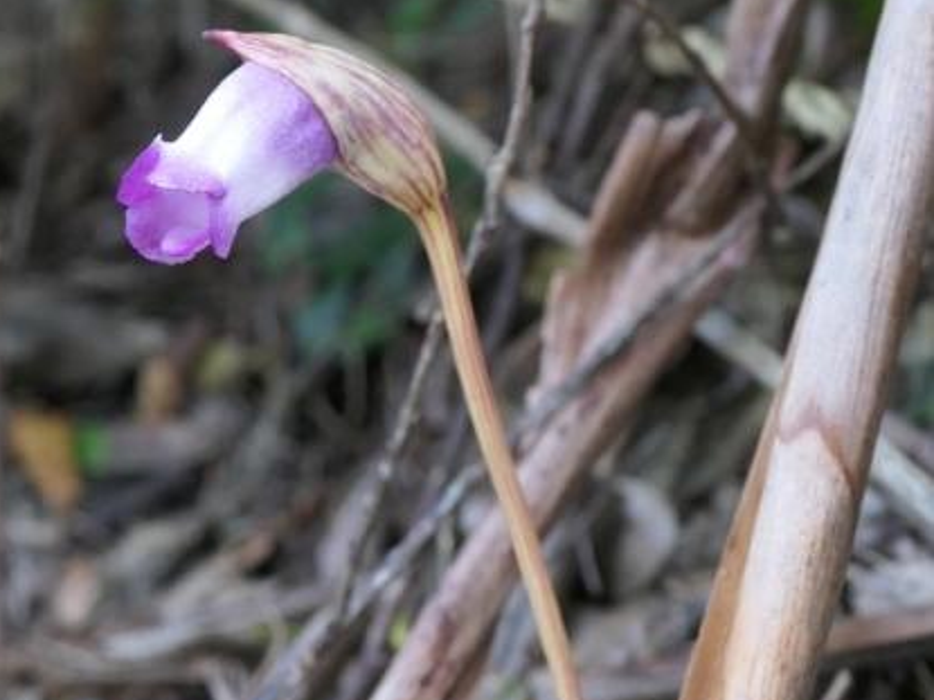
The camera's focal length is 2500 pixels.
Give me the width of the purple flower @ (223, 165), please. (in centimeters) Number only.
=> 1.7
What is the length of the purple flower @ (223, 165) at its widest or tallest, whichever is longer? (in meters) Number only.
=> 0.035
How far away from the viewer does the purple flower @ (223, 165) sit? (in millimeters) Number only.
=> 382
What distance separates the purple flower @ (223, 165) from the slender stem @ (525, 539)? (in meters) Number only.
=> 0.086
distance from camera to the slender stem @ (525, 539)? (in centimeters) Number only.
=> 42.3
